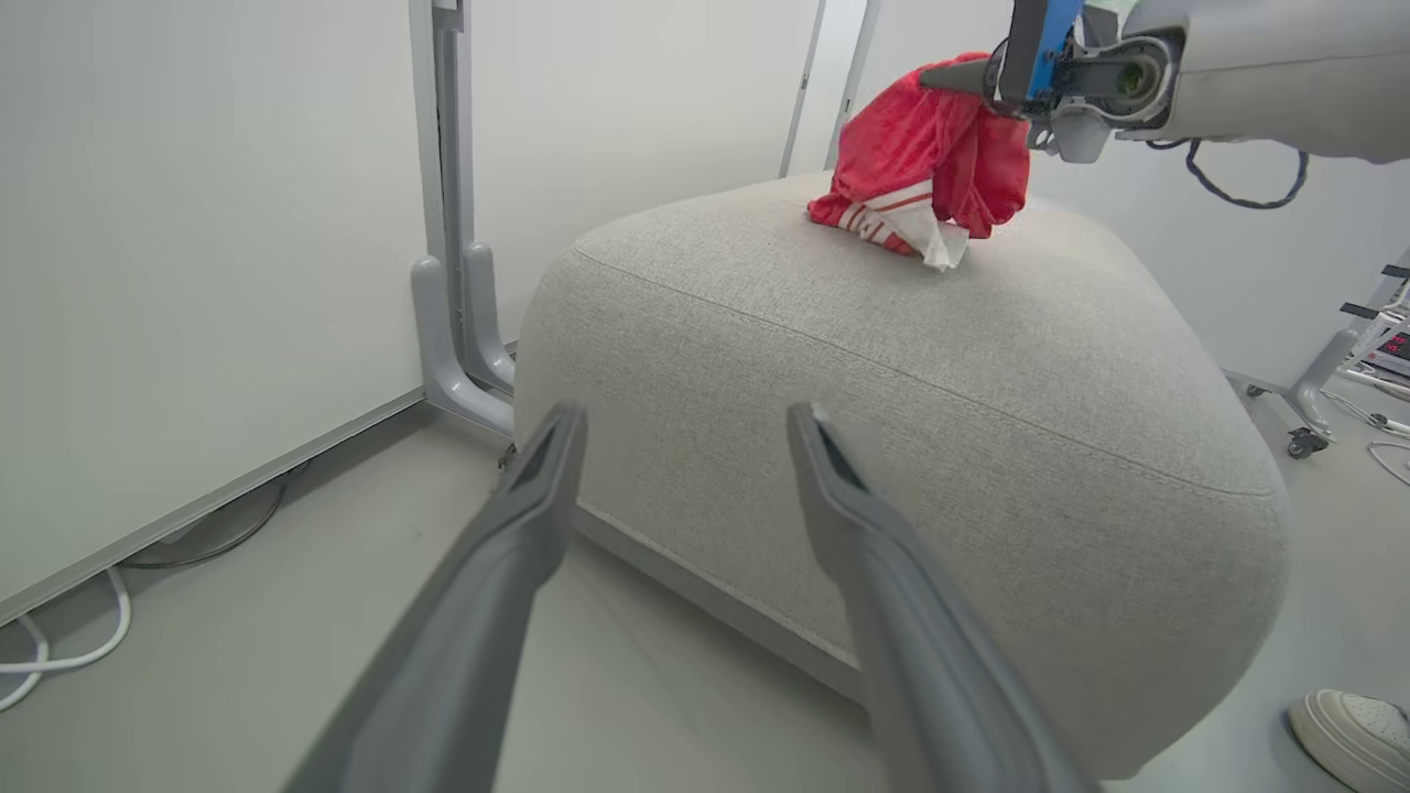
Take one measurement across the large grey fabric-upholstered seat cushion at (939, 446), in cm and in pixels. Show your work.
Real span ≈ 52.1 cm
Opposite edges: (527, 312), (1286, 559)
Span in the image = √((1286 - 527)² + (559 - 312)²) = 798 px
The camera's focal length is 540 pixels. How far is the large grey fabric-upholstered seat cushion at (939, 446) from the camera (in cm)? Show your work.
Distance from the camera = focal length × real span / span in the image = 540 × 52.1 / 798 = 35.3 cm
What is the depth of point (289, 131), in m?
0.433
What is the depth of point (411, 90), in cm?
51.4
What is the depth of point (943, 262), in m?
0.406
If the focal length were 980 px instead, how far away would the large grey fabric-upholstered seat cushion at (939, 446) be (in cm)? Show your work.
Distance from the camera = focal length × real span / span in the image = 980 × 52.1 / 798 = 64.0 cm
